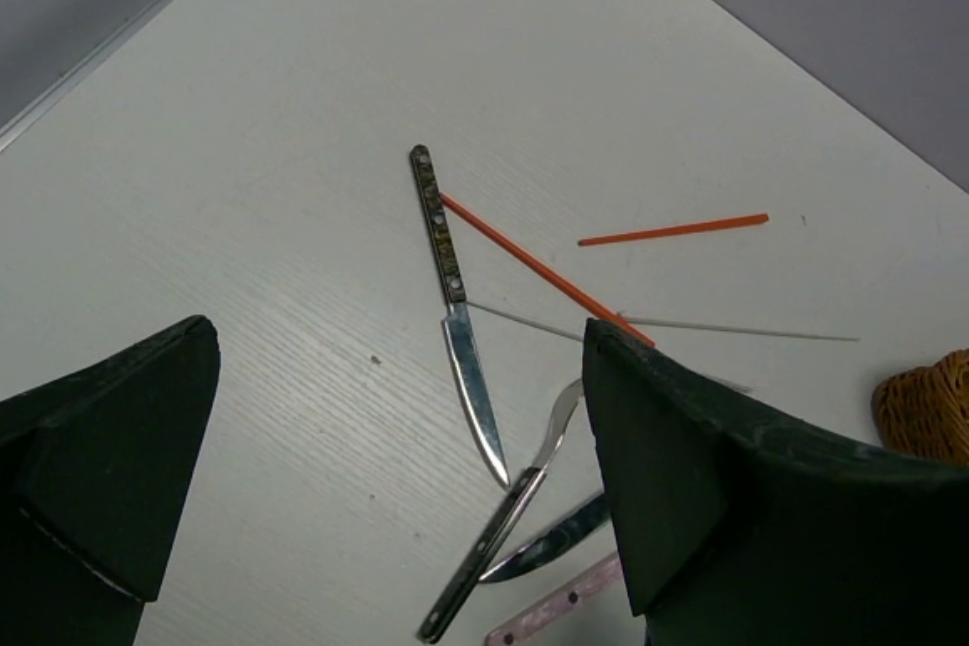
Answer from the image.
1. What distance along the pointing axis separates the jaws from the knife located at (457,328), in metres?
Roughly 0.154 m.
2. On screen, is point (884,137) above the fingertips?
Yes.
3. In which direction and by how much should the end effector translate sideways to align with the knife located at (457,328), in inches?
It comes to 1.1 in right.
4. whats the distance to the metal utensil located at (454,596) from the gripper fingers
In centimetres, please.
28.1 cm.
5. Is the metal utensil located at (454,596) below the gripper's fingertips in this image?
Yes.
